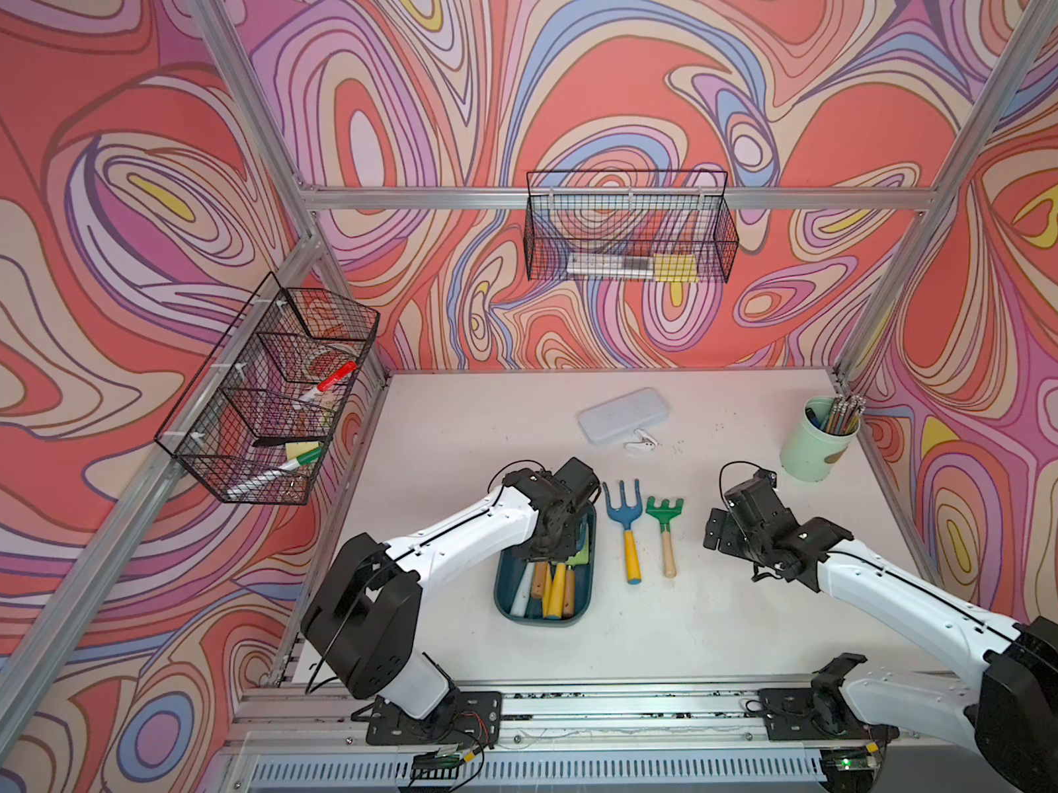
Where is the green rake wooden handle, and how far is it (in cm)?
(665, 513), 97.4 cm
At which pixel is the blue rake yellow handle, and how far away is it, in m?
(629, 515), 0.972 m
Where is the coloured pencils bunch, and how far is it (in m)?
(847, 410), 0.914 m
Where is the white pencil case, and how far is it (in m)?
(617, 417), 1.121 m
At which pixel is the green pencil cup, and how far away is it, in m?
(817, 439), 0.927 m
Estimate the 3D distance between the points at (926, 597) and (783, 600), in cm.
40.3
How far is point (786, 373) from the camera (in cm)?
127.0
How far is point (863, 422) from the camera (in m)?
1.186
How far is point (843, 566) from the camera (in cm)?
55.1
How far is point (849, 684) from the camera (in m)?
0.632
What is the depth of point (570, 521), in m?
0.785
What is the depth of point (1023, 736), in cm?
40.2
